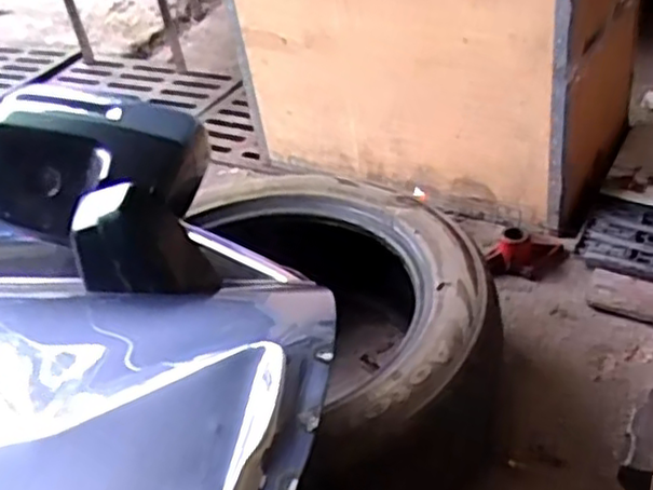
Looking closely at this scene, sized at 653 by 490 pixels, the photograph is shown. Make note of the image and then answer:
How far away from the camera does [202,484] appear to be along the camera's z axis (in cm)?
45.9

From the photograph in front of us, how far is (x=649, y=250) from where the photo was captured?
114.4 cm

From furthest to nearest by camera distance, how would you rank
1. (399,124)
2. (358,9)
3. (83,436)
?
1. (399,124)
2. (358,9)
3. (83,436)

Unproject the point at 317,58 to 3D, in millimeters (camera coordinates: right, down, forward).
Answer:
(-13, -334, 1335)

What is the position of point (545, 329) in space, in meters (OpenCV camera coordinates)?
(0.341, 0.131, 1.110)

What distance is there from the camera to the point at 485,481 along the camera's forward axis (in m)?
0.902

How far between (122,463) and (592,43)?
0.977m

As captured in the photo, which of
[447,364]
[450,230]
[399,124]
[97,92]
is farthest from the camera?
[97,92]

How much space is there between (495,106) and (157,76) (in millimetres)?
1158

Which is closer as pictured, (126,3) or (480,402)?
(480,402)

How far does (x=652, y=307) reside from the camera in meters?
1.080

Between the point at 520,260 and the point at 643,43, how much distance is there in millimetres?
719

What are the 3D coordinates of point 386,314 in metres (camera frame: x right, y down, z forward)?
(0.097, 0.110, 1.158)

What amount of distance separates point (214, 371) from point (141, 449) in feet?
0.256

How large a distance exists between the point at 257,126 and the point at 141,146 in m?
0.933

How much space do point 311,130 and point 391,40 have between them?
295 millimetres

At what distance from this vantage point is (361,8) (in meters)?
1.205

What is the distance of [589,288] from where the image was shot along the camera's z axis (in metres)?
1.142

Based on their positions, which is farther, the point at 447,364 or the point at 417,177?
the point at 417,177

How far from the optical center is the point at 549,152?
1.181 meters

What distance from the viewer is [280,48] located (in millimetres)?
1377

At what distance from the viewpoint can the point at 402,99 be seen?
1.297 meters

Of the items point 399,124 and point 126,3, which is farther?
point 126,3
